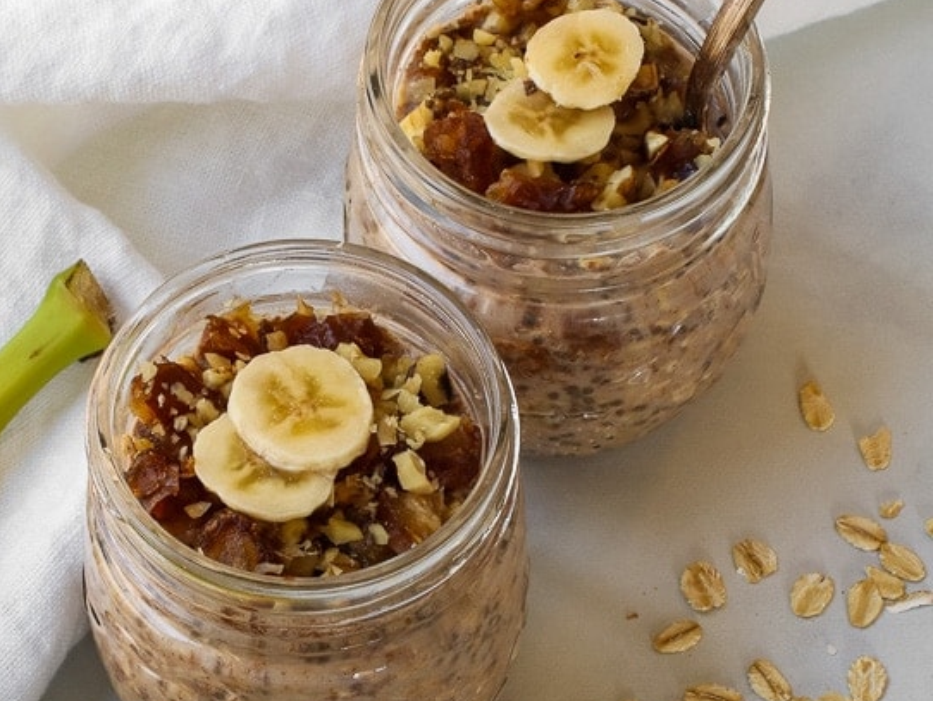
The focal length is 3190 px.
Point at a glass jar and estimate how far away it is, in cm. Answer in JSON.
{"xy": [308, 636], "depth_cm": 53.2}
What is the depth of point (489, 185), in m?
0.575
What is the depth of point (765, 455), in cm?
62.7
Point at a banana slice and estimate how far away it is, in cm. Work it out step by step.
Pixel: (302, 409)
Edge pixels: (231, 388), (372, 428)
Span in pixels = sqrt((372 - 231)**2 + (428 - 388)**2) = 147 px
Real span ~ 2.5 cm
Distance = focal length * real span / span in pixels = 3190 * 2.5 / 147 = 54.3 cm
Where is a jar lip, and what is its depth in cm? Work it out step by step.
Pixel: (357, 581)
Edge pixels: (93, 383), (517, 472)
Span in pixels = sqrt((517 - 93)**2 + (472 - 383)**2) = 433 px
Real span ~ 7.3 cm
Distance = focal length * real span / span in pixels = 3190 * 7.3 / 433 = 53.8 cm
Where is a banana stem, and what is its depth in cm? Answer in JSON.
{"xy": [24, 362], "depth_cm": 60.1}
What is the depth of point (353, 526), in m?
0.540
